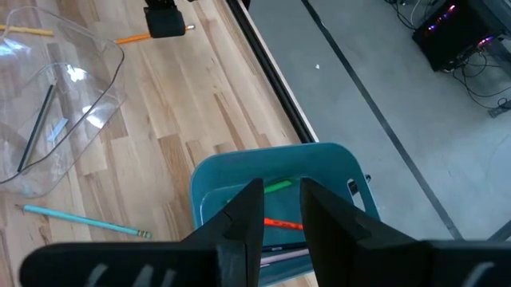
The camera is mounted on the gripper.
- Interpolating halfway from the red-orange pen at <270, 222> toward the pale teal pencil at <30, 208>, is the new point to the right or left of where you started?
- left
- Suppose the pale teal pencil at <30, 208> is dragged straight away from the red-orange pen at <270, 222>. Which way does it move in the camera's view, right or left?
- left
